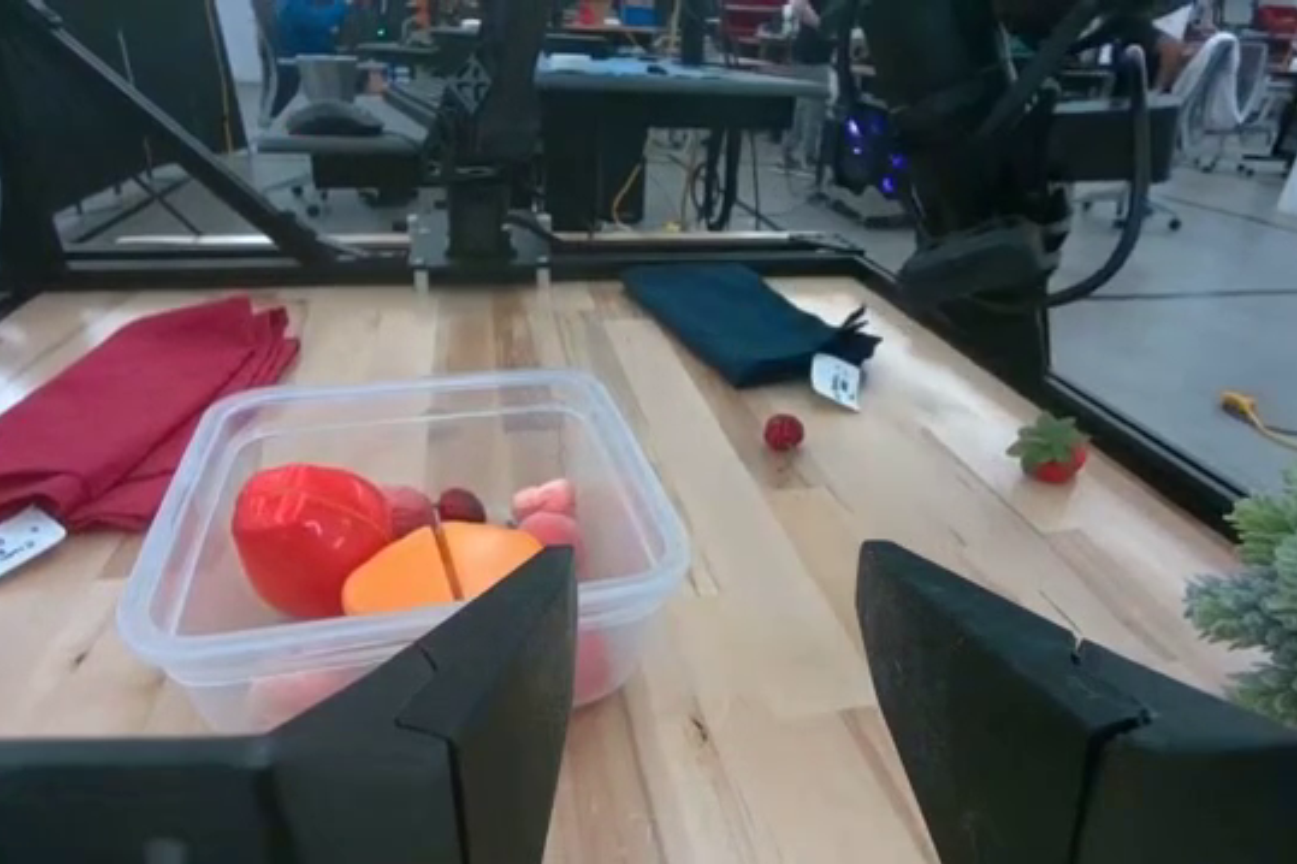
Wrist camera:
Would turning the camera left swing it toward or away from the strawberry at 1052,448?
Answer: Away from
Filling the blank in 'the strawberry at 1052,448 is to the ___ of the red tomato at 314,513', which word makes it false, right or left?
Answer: Left
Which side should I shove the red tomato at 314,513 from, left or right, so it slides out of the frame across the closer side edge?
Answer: Right
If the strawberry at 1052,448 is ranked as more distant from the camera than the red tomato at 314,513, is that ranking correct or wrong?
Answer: Correct
